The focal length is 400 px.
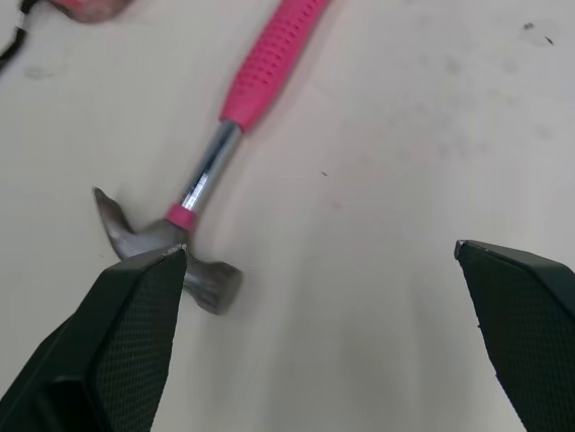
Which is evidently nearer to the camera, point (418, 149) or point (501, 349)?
point (501, 349)

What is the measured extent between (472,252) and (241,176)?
108 mm

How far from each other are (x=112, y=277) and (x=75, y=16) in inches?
7.82

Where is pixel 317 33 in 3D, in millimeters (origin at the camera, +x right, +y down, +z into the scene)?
(15, -89, 194)

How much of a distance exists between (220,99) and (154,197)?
0.06m

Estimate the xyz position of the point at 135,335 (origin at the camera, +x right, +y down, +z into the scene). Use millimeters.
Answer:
(-26, 21, 68)

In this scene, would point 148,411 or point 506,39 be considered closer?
point 148,411

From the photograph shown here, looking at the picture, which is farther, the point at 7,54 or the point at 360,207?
the point at 7,54

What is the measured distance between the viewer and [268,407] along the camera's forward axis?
0.487 feet

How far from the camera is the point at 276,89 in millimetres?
179

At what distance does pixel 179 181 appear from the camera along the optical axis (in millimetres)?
179

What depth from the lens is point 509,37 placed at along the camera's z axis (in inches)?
7.30

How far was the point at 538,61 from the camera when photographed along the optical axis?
18.1 centimetres

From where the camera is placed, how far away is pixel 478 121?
0.17 meters

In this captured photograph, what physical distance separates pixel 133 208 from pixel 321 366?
4.15 inches

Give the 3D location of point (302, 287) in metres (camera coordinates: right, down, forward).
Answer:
(0.006, 0.028, 0.159)

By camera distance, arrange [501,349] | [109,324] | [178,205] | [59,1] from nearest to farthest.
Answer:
[109,324]
[501,349]
[178,205]
[59,1]

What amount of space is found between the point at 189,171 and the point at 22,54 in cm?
12.5

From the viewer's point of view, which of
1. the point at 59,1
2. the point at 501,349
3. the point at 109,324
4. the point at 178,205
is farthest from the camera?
the point at 59,1

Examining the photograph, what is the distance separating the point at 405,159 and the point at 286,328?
87 millimetres

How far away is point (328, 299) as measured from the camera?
0.16m

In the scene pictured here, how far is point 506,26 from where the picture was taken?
0.614ft

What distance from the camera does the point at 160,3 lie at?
21.6cm
